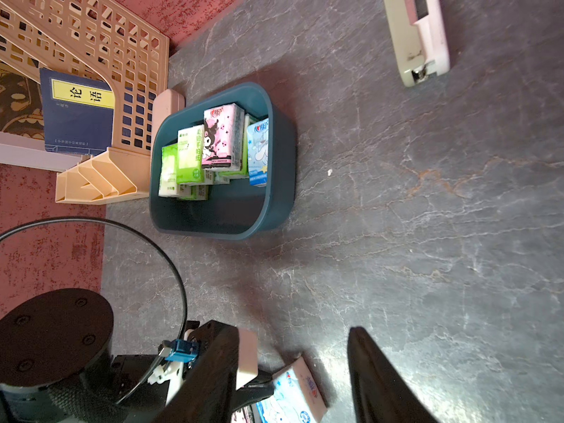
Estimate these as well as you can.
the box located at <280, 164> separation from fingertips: 18.3 cm
